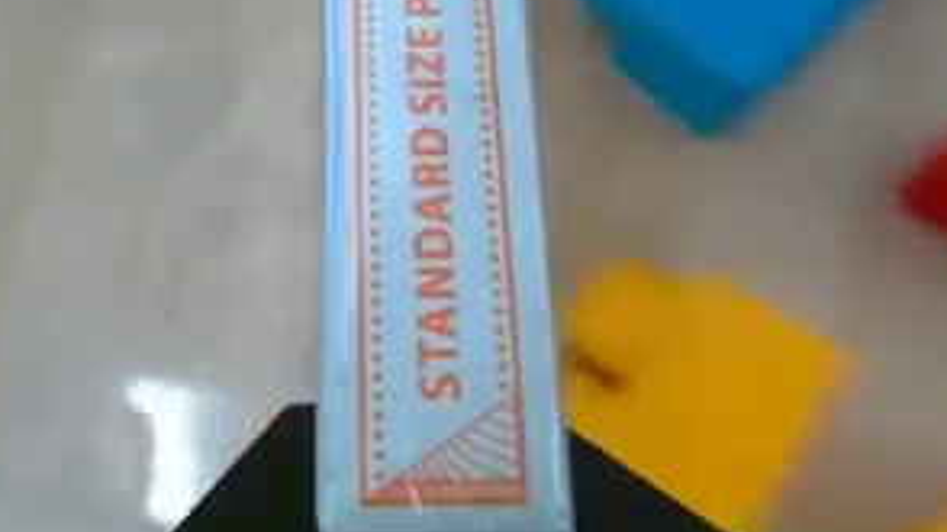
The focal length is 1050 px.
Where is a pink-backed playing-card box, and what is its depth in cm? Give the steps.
Location: (413, 111)
Opposite edges: (330, 127), (533, 127)
Span in pixels = 533 - 330 = 203 px
Actual span ≈ 1.7 cm
Distance = focal length × actual span / span in pixels = 1050 × 1.7 / 203 = 8.8 cm
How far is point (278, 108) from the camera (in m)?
0.296
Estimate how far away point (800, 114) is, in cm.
28.0
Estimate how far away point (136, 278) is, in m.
0.286
